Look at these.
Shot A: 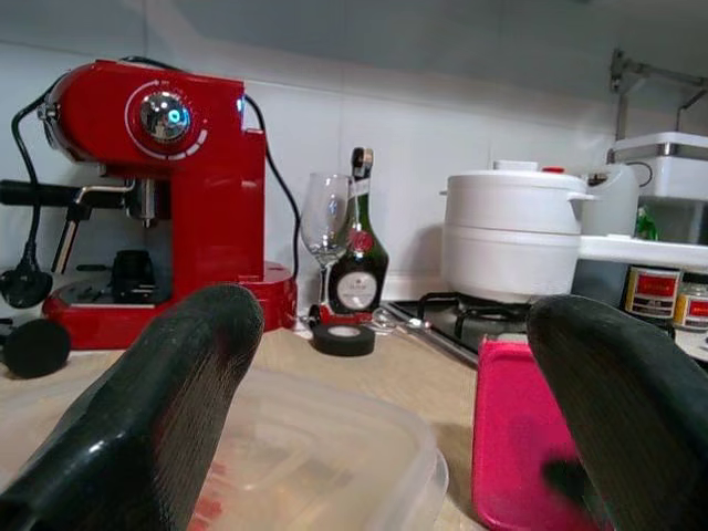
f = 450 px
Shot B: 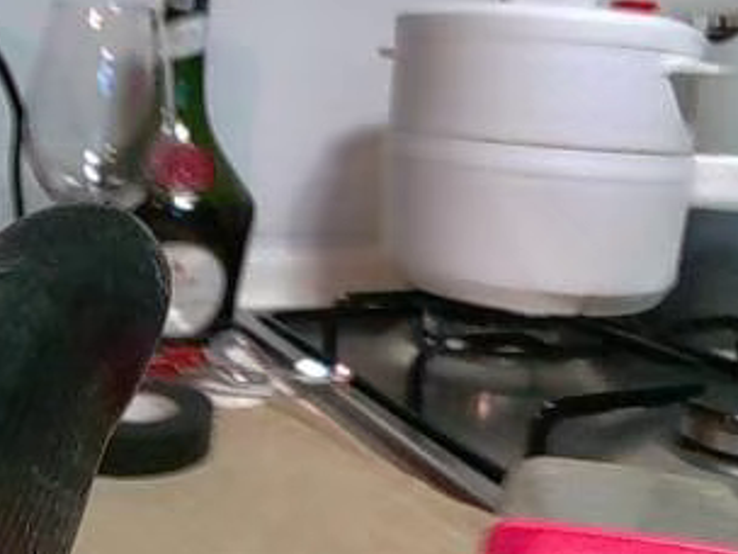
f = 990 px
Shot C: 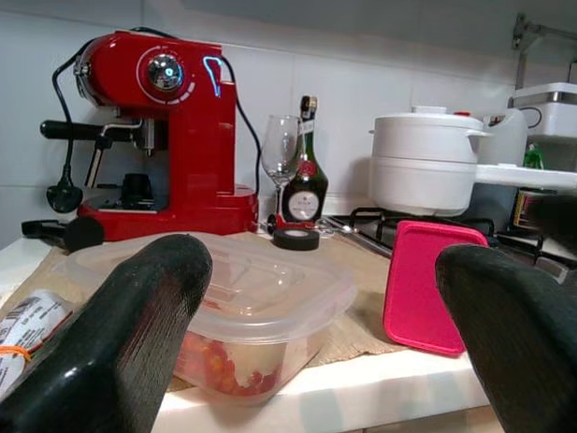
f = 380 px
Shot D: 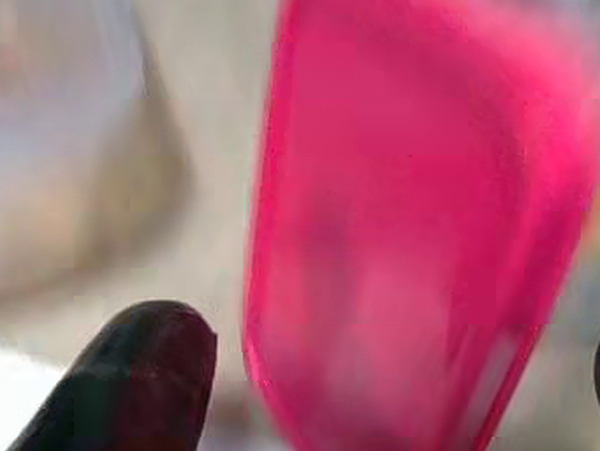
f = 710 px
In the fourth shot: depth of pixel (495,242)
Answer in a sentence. That's 3 inches.
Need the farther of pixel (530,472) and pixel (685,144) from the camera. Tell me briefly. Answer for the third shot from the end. Pixel (685,144), I'd say.
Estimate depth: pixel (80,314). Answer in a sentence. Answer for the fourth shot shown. It's roughly 6 inches from the lens.
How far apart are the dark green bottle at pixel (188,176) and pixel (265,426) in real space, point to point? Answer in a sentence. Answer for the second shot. It's about 7 inches.
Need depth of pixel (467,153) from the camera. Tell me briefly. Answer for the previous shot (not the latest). Approximately 26 inches.
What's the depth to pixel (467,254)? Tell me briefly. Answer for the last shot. About 3 inches.
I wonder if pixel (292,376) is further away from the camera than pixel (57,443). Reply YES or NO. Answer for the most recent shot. YES
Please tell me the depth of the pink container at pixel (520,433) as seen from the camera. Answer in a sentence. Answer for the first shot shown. I'd estimate 9 inches.
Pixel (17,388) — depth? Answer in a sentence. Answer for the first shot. The camera is 14 inches from pixel (17,388).
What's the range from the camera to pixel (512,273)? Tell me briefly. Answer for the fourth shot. Looks like 3 inches.
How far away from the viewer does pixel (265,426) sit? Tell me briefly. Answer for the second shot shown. Somewhere near 19 inches.
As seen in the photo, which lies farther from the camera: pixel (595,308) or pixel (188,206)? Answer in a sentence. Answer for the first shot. Pixel (188,206) is farther.
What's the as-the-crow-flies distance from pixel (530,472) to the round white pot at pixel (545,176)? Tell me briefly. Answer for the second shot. About 14 inches apart.
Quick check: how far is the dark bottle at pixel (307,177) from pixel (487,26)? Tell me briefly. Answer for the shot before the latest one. About 25 inches, straight-line.
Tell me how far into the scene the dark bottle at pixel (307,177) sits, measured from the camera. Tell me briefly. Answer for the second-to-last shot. 29 inches.
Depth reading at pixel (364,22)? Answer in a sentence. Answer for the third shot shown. The depth is 33 inches.
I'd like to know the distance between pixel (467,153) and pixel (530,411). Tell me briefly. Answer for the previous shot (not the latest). Around 26 inches, point to point.
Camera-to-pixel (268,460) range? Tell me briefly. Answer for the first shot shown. Looks like 10 inches.
